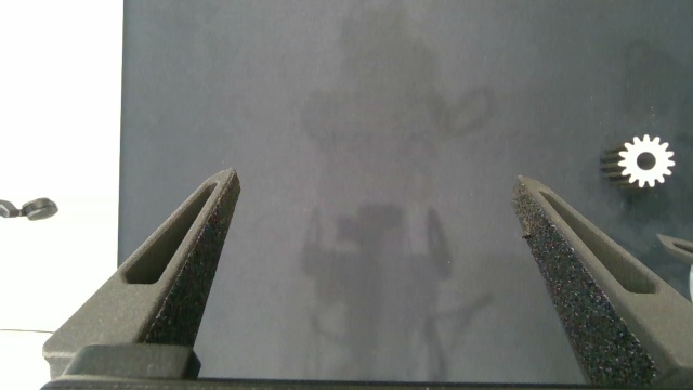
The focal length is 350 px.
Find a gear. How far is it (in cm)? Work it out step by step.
Pixel: (643, 163)
Edge pixels: (636, 136), (645, 185)
Size in the image = √((645 − 636)² + (185 − 136)²) = 50 px
True size ≈ 4.1 cm
Depth = focal length × true size ÷ size in the image = 350 × 4.1 ÷ 50 = 28.7 cm
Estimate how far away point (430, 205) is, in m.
0.326
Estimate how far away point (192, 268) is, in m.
0.086
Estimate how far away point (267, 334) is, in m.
0.337
